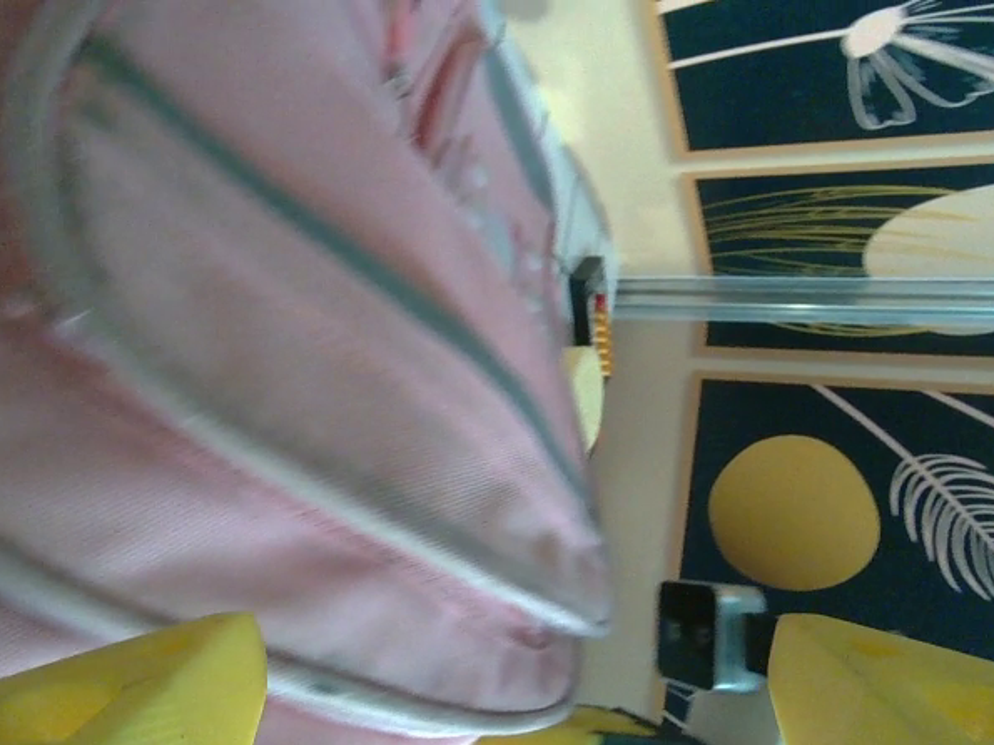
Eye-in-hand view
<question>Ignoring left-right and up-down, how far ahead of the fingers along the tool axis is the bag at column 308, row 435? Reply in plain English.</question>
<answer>The approach-axis offset between the TCP and the bag at column 308, row 435 is 0.045 metres.</answer>
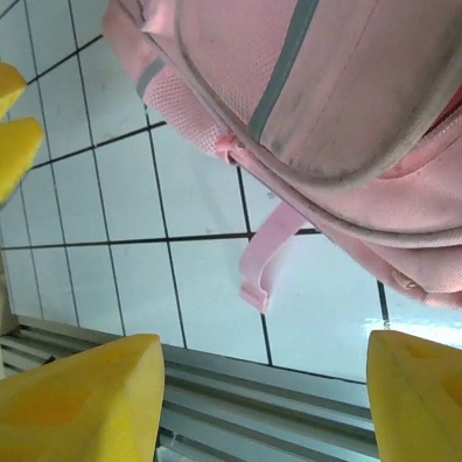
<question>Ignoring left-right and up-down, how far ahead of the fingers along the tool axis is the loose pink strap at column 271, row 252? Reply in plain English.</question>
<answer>The approach-axis offset between the TCP and the loose pink strap at column 271, row 252 is 0.202 metres.</answer>
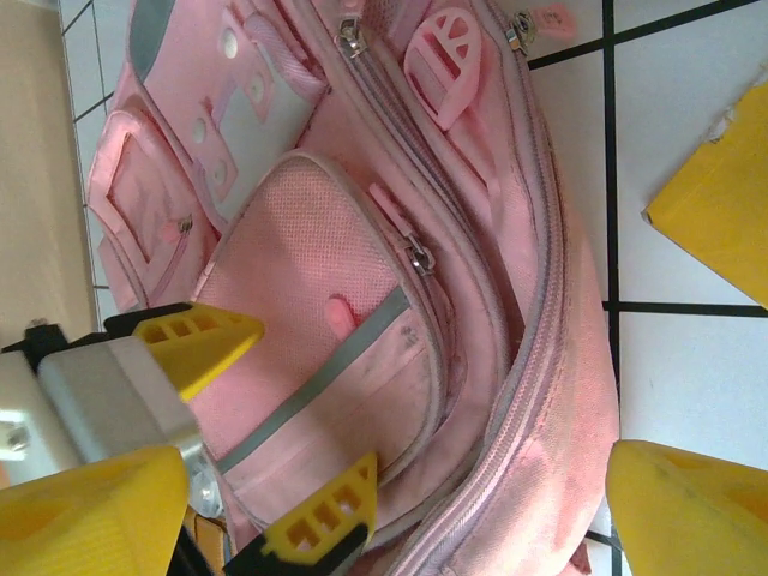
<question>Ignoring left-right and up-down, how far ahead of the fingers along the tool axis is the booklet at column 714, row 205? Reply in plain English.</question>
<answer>The approach-axis offset between the TCP and the booklet at column 714, row 205 is 0.080 metres.</answer>
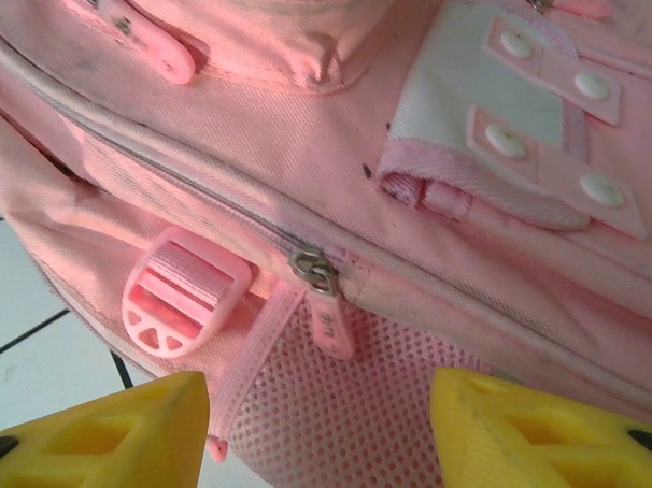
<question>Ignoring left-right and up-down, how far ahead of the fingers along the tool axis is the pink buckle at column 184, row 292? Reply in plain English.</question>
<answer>The approach-axis offset between the TCP and the pink buckle at column 184, row 292 is 0.040 metres.</answer>
